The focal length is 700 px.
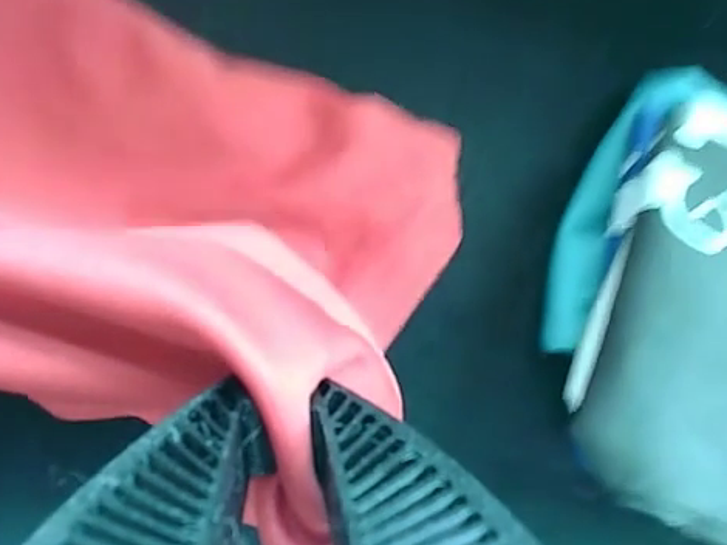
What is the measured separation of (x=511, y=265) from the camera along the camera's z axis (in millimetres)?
316

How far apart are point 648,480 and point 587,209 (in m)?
0.12

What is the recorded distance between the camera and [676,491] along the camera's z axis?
23.4 centimetres

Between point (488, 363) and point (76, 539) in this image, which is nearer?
point (76, 539)

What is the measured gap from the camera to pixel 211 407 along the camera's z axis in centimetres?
12.0

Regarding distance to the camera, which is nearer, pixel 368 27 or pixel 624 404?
pixel 624 404

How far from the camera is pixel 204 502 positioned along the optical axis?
97 millimetres

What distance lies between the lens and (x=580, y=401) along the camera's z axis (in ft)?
0.81

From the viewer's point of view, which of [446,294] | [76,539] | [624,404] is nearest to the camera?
[76,539]

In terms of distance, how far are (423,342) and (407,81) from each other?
117 millimetres

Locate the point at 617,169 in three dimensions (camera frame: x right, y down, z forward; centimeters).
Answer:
(10.7, -4.3, 30.5)

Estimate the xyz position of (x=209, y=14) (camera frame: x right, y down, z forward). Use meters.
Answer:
(-0.067, -0.113, 0.304)

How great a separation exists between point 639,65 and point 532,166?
74 millimetres

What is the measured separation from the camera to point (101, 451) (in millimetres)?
273

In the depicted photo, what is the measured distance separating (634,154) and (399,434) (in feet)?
0.74

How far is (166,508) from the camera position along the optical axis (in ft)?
0.30

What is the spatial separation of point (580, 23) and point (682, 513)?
0.720 feet

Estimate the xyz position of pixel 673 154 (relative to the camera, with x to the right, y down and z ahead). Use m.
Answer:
(0.120, -0.046, 0.282)

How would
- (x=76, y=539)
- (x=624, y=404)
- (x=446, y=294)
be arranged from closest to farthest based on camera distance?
(x=76, y=539)
(x=624, y=404)
(x=446, y=294)

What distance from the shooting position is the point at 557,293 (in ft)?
0.98

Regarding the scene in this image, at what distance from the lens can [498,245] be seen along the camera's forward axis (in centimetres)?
31.6

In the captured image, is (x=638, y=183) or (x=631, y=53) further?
(x=631, y=53)

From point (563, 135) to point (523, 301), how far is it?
0.261 ft
